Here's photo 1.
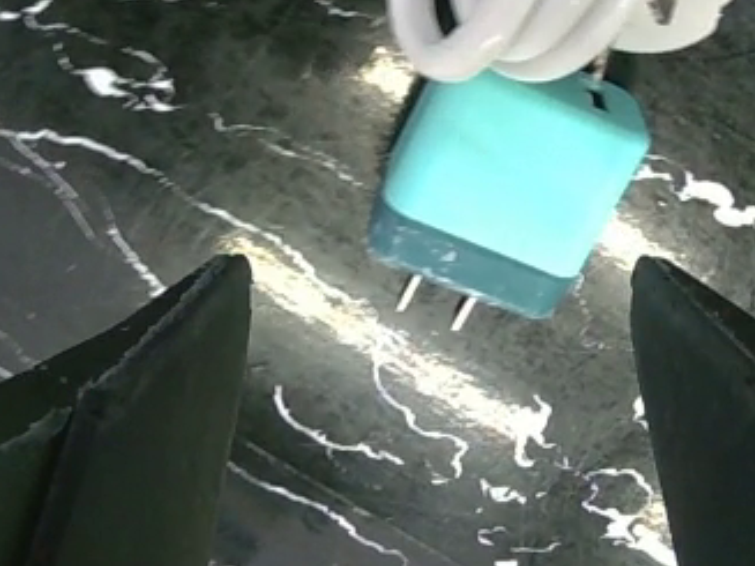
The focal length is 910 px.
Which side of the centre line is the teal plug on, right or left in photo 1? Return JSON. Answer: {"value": "right"}
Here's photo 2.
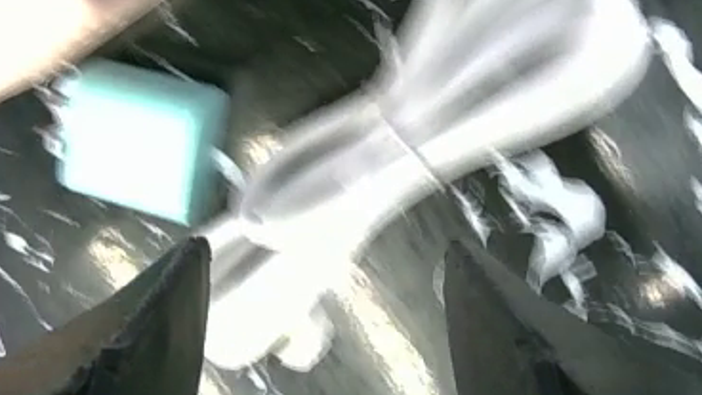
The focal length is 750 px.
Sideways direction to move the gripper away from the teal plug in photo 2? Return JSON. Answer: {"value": "right"}
